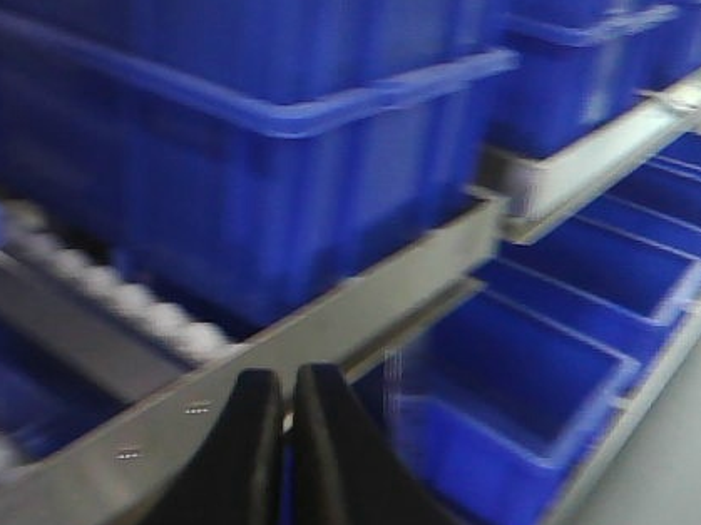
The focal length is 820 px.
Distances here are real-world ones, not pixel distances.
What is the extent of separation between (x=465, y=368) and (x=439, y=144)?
0.857 m

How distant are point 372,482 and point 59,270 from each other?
62.7 cm

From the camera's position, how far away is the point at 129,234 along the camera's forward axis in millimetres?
651

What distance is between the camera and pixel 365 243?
2.224ft

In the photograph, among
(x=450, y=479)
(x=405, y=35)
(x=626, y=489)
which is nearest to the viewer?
(x=405, y=35)

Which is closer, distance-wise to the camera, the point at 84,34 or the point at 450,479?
the point at 84,34

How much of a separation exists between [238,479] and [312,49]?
47.3 centimetres

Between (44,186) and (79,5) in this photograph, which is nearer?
(79,5)

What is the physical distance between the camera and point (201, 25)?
53.2 centimetres

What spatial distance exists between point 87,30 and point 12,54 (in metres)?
0.099

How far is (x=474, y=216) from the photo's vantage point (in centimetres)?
82.1

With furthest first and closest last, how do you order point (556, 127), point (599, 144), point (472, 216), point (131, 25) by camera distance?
point (599, 144)
point (556, 127)
point (472, 216)
point (131, 25)

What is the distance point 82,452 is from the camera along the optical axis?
0.446 metres

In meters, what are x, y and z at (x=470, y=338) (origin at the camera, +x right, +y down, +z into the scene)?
(0.215, 0.136, 1.508)

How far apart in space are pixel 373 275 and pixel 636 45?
567 millimetres

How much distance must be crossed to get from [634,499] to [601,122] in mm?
874

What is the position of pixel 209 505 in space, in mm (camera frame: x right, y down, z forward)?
(-14, 23, 80)

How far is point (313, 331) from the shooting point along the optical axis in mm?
632

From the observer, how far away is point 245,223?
1.929ft

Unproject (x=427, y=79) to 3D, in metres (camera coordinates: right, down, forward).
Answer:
(0.061, -0.145, 0.650)

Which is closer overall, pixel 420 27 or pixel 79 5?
pixel 79 5

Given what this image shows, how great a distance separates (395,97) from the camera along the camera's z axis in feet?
2.006

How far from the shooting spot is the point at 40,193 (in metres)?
0.698
